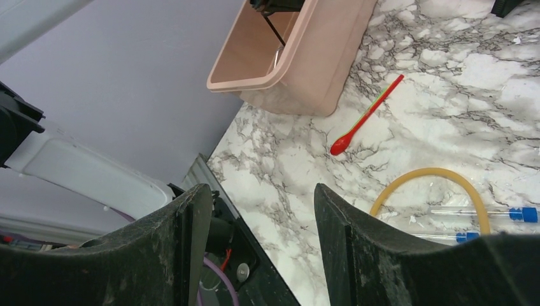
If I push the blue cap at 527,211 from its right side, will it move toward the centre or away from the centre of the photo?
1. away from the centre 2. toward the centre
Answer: 2. toward the centre
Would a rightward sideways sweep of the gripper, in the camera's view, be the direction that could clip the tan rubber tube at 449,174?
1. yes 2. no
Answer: 1. yes
